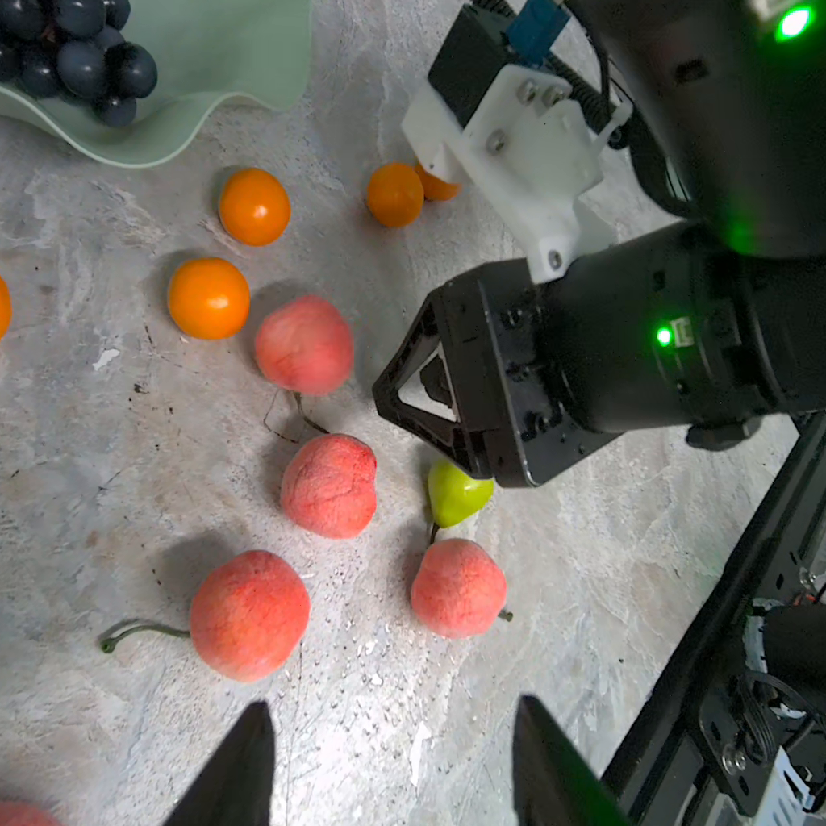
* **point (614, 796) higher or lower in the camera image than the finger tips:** lower
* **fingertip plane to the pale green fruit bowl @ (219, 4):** 26 centimetres
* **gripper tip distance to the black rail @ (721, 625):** 37 centimetres
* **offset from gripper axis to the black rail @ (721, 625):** 23 centimetres right / 20 centimetres down
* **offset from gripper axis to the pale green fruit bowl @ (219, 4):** 8 centimetres left / 13 centimetres up
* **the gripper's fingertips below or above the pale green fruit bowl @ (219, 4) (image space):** below
